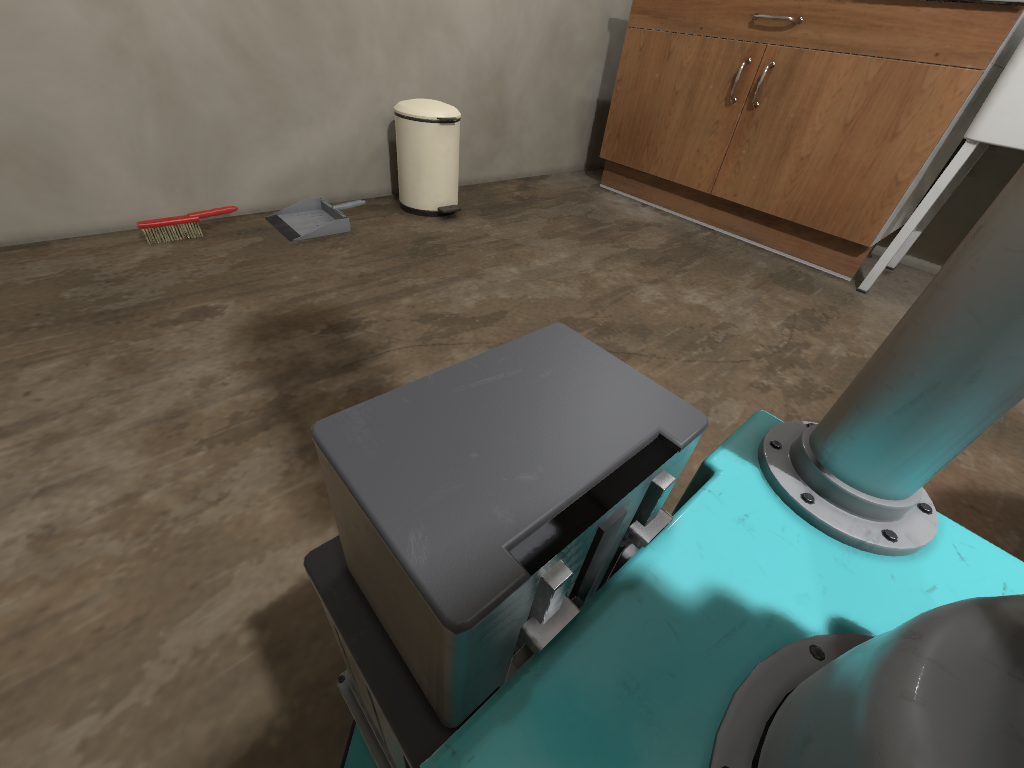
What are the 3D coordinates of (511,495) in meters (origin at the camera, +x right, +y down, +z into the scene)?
(0.000, 0.043, 0.168)

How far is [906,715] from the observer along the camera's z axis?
10.3 centimetres

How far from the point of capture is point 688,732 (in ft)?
0.500

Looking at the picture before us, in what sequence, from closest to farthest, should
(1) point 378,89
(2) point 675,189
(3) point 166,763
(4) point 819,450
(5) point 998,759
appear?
1. (5) point 998,759
2. (4) point 819,450
3. (3) point 166,763
4. (1) point 378,89
5. (2) point 675,189

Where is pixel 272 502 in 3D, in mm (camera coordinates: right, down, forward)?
(-393, 195, 714)

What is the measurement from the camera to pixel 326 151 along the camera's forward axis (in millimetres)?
1667

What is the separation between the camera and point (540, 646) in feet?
0.544

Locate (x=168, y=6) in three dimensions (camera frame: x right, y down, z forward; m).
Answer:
(-0.954, -1.049, 1.208)

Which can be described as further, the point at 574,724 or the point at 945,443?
the point at 945,443

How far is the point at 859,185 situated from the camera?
1.558m

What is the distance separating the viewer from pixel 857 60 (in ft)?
4.749

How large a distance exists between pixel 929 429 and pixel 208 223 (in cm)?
189.5

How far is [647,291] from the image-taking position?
1.466 m

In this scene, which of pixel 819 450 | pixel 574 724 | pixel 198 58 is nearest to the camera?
pixel 574 724

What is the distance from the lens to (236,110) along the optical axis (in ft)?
4.674

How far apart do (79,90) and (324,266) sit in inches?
29.62

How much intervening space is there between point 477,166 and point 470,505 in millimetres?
2291

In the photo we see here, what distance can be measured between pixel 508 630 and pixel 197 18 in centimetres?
182.6

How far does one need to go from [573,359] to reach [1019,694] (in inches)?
7.29

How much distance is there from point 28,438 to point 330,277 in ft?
2.462

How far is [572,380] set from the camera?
0.227 meters

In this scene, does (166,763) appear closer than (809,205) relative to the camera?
Yes

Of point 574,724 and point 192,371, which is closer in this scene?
point 574,724
